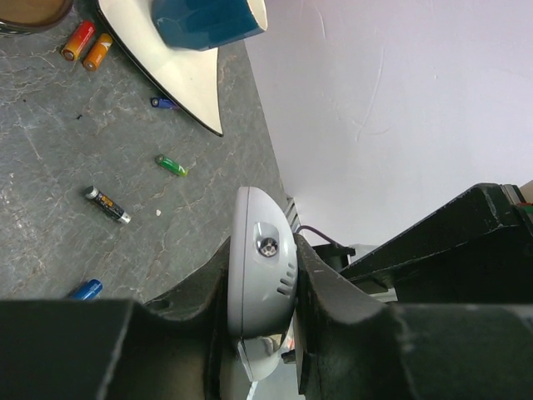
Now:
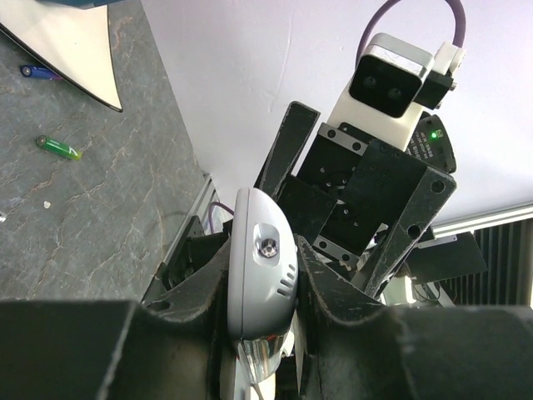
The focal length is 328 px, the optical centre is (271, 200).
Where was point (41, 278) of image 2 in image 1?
[148, 274]
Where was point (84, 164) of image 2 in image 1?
[188, 181]
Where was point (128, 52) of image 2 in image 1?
[230, 85]
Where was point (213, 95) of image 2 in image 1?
[302, 123]
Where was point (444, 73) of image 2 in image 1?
moved
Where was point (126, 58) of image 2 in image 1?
[228, 90]
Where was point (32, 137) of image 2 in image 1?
[153, 156]
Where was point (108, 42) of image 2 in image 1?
[216, 77]
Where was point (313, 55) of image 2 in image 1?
[404, 84]
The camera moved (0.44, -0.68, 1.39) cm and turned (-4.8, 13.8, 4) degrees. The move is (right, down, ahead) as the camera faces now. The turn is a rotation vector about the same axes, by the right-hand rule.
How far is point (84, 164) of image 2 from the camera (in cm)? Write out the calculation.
In image 1: (188, 181)
Lens distortion: small
Corrected for the turn = (188, 181) rotated by (4.8, -13.8, -4) degrees = (93, 159)
Disparity in x = 93 - 84 = 9 px, too small to triangulate
Depth ≈ 33.4 cm
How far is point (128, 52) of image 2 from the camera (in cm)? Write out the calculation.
In image 1: (230, 85)
Lens distortion: small
Corrected for the turn = (230, 85) rotated by (4.8, -13.8, -4) degrees = (132, 50)
Disparity in x = 132 - 128 = 4 px, too small to triangulate
Depth ≈ 50.4 cm
